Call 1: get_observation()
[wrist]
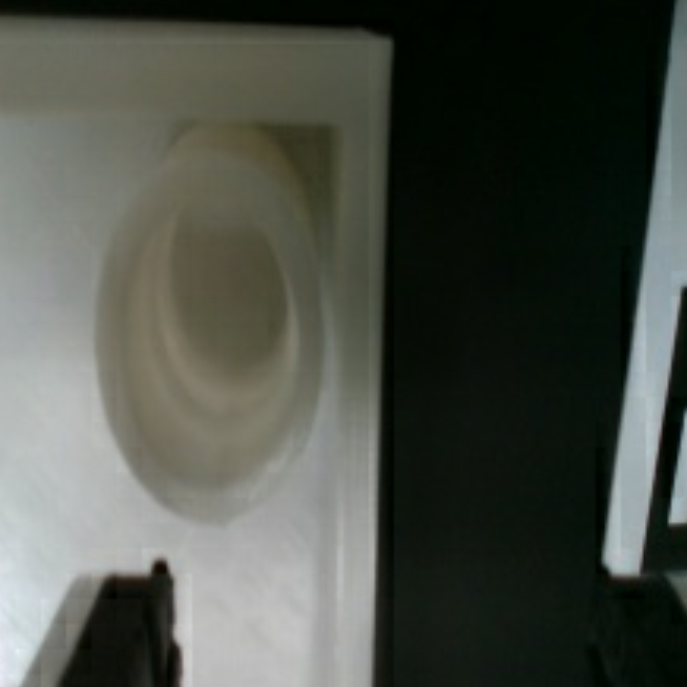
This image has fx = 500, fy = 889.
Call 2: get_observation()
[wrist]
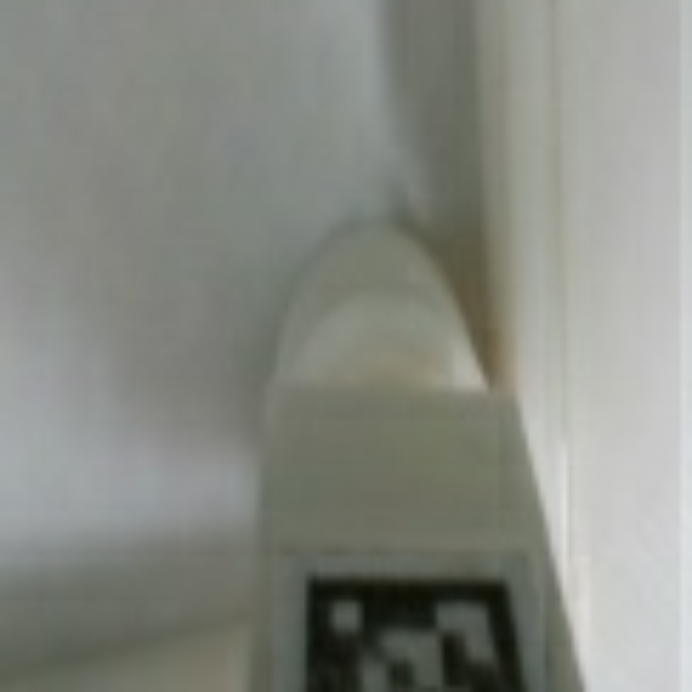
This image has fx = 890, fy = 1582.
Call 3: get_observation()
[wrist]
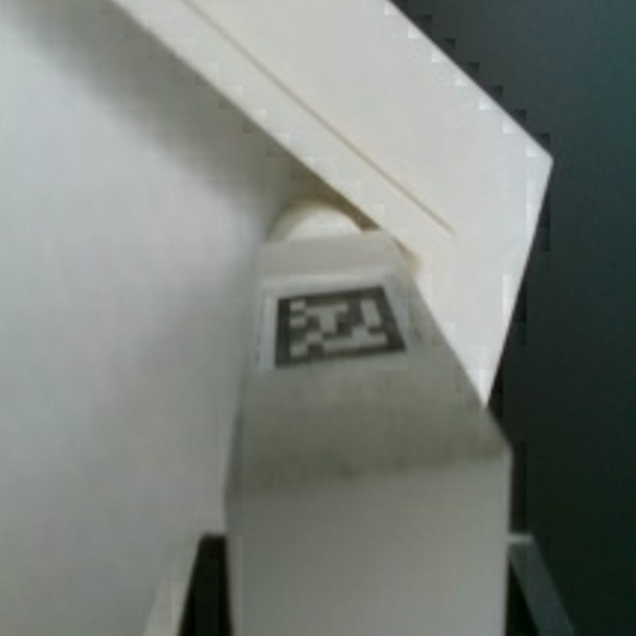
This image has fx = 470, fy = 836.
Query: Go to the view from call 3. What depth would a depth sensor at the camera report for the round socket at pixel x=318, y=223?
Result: The camera is separated from the round socket at pixel x=318, y=223 by 12.0 centimetres.
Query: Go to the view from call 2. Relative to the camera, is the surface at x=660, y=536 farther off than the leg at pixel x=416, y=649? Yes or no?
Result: yes
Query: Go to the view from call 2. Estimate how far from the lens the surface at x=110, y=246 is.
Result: Measured from the camera, the surface at x=110, y=246 is 14.1 centimetres away.
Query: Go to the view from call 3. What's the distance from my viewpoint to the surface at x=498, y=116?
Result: In camera coordinates, the surface at x=498, y=116 has a depth of 11.6 centimetres.
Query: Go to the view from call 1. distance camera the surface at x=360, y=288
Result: The camera's distance to the surface at x=360, y=288 comes out to 8.4 centimetres.
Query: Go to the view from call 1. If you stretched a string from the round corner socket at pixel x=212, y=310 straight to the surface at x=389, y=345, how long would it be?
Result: The distance from the round corner socket at pixel x=212, y=310 to the surface at x=389, y=345 is 3.8 centimetres.
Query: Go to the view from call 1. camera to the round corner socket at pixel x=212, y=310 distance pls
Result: Seen from the camera, the round corner socket at pixel x=212, y=310 lies at a depth of 10.1 centimetres.
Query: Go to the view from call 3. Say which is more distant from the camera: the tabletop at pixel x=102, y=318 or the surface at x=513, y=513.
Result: For the tabletop at pixel x=102, y=318 versus the surface at x=513, y=513, the deeper object is the surface at x=513, y=513.
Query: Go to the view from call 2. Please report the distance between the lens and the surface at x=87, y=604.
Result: The z-distance from the camera to the surface at x=87, y=604 is 15.0 centimetres.
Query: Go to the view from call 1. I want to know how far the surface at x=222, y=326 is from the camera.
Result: The distance between the lens and the surface at x=222, y=326 is 10.2 centimetres.
